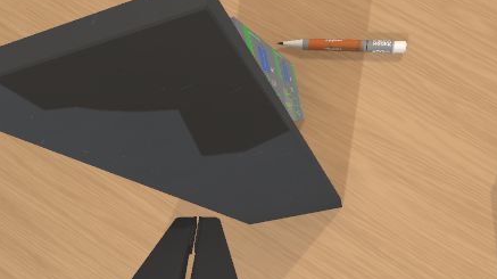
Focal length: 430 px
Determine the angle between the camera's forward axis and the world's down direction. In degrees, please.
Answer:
14 deg.
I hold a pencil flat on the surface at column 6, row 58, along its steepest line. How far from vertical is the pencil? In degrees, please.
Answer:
69 deg.
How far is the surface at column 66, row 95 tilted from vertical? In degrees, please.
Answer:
21 deg.
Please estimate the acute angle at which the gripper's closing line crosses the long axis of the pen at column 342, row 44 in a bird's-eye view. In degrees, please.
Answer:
3 deg.
